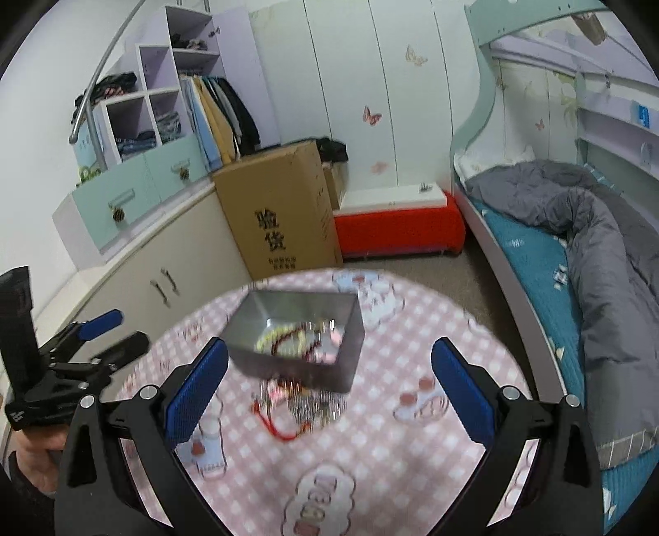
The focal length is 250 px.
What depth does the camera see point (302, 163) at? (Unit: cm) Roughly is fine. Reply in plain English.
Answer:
The camera is separated from point (302, 163) by 98 cm.
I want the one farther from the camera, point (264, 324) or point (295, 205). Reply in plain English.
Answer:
Of point (264, 324) and point (295, 205), the one sitting further away is point (295, 205).
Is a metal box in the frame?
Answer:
Yes
